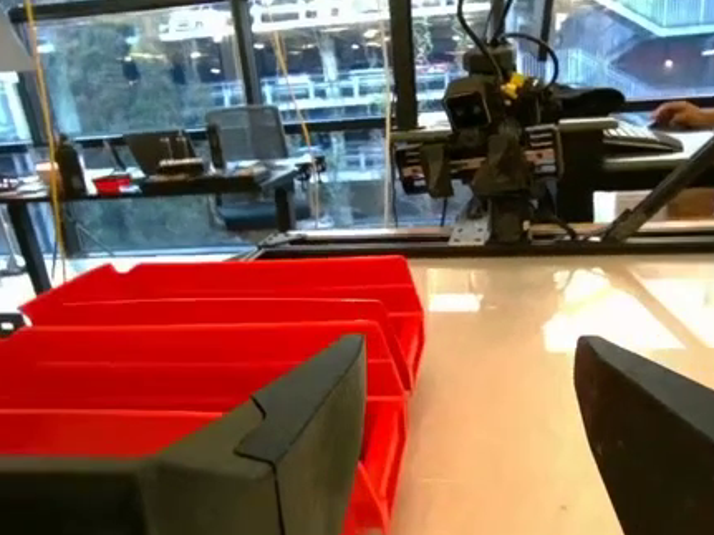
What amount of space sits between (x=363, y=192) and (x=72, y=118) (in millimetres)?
1866

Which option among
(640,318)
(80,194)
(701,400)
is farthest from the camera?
(80,194)

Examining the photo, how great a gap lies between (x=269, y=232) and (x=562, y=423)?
210.0 cm

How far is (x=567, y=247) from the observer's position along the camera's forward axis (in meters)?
0.678

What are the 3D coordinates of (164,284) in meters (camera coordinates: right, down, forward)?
(-0.172, 0.015, 0.503)

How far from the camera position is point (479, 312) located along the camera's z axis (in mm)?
545

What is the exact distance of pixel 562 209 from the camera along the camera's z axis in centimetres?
98.3

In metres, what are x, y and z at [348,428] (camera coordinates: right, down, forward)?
(-0.001, 0.026, 0.087)

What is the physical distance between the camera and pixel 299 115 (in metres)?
3.092

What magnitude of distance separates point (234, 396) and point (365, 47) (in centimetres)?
296.5

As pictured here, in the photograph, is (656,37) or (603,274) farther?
(656,37)

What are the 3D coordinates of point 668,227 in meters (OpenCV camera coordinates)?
(0.437, -0.056, 0.709)

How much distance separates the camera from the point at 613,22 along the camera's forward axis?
2647mm

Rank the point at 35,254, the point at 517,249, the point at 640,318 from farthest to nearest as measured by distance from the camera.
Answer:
the point at 35,254 → the point at 517,249 → the point at 640,318

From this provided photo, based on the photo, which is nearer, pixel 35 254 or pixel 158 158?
pixel 158 158

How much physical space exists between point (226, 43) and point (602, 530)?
3.321 metres

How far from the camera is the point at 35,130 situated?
336.6cm

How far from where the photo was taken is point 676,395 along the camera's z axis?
7.2 cm

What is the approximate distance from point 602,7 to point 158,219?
2.668 m

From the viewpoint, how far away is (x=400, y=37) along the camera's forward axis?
1.012 metres

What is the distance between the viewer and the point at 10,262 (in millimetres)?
3216

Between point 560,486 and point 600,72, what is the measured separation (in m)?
2.946

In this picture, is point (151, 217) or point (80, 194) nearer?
point (80, 194)
